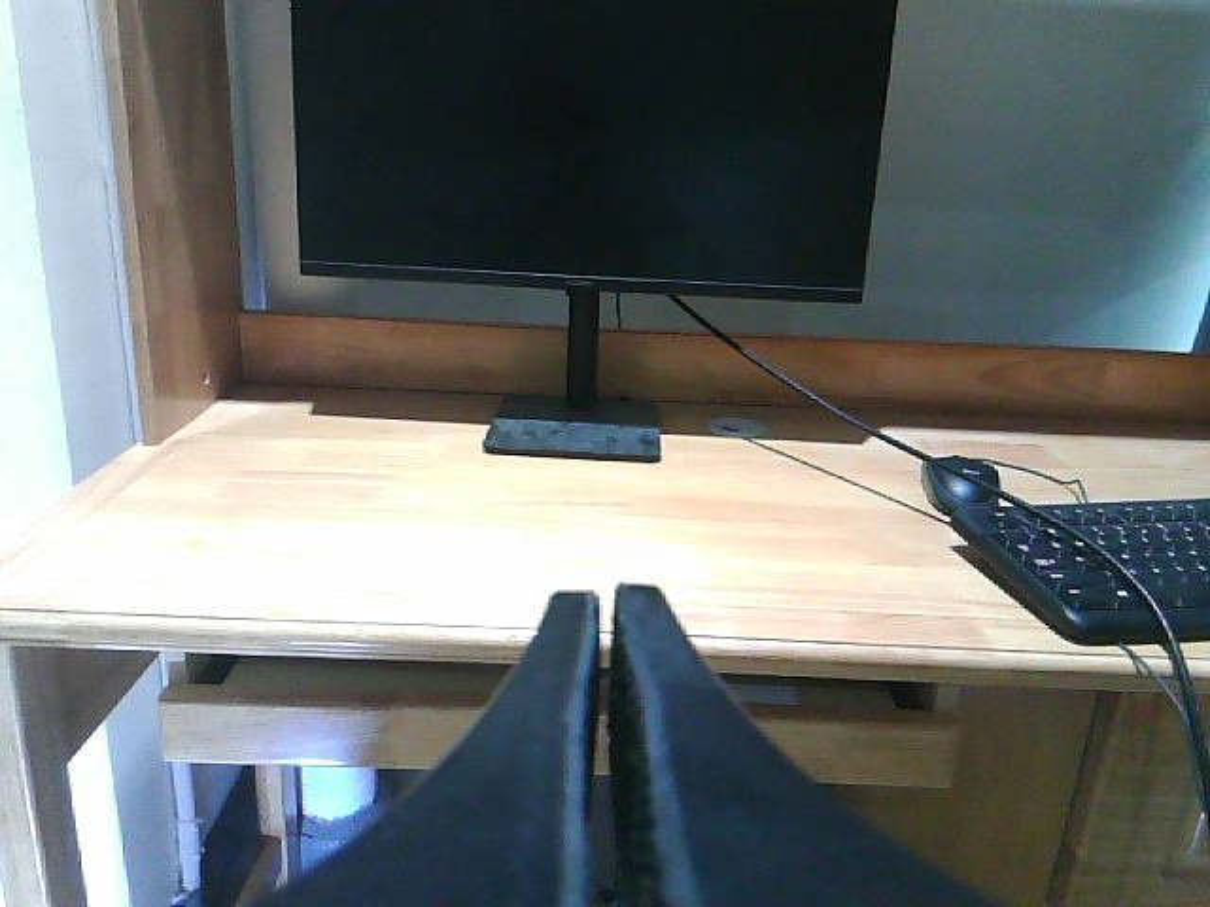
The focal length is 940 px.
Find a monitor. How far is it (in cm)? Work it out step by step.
Pixel: (588, 142)
Opposite edges: (297, 230), (870, 230)
Size in pixels = 870 − 297 = 573 px
Real size ≈ 53.3 cm
Distance = focal length × real size ÷ size in pixels = 940 × 53.3 ÷ 573 = 87.4 cm
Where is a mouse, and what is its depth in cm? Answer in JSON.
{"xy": [963, 484], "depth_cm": 81.6}
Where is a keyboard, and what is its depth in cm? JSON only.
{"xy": [1069, 575], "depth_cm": 66.4}
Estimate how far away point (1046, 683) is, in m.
0.614
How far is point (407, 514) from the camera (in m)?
0.739
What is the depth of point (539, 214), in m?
0.873
